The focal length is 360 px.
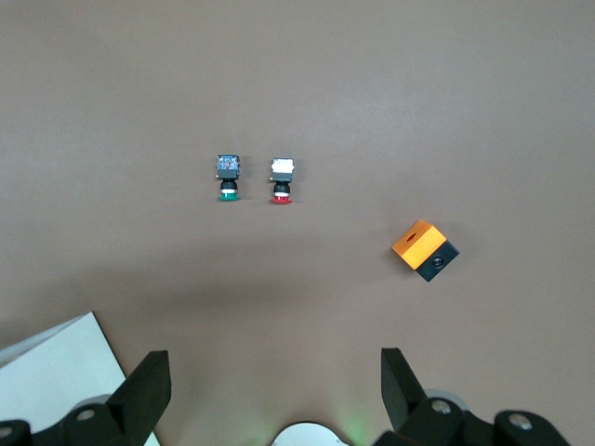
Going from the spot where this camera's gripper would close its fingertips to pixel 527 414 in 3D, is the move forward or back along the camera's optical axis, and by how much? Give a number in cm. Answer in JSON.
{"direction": "back", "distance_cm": 6.7}

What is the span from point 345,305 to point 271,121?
36.5cm

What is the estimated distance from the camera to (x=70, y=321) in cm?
68.5

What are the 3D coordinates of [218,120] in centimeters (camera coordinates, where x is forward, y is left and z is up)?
(63.7, 14.3, 18.5)

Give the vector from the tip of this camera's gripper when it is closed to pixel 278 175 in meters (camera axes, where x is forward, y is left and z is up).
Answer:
(0.458, 0.026, 0.145)

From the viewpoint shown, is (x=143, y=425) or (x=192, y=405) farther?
(x=192, y=405)

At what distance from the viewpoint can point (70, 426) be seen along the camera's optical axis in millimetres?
99

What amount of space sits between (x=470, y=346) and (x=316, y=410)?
32.7 centimetres

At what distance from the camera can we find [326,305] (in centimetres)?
68.3

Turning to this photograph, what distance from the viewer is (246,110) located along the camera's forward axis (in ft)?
2.076

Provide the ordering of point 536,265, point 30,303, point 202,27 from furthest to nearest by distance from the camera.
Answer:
point 30,303, point 536,265, point 202,27

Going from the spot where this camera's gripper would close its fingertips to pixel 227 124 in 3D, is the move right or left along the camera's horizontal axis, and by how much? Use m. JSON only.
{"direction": "left", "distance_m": 0.118}

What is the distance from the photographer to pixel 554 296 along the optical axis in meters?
0.662

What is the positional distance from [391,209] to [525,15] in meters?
0.386

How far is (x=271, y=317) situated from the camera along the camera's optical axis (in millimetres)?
690

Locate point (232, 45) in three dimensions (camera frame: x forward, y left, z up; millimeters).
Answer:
(616, 115, 309)

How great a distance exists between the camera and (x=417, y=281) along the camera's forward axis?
2.193ft

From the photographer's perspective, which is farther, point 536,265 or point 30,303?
point 30,303

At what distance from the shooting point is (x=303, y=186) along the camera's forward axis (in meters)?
0.649

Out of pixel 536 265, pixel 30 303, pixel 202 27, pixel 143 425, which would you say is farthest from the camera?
pixel 30 303

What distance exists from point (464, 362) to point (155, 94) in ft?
2.501

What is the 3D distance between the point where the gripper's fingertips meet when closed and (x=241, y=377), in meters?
0.610

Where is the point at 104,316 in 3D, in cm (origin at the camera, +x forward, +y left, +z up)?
(70.1, 38.3, -18.1)

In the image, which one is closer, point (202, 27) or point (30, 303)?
point (202, 27)

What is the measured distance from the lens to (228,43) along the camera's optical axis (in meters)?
0.616

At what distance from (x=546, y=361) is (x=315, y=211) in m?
0.530

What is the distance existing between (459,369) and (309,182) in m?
0.464
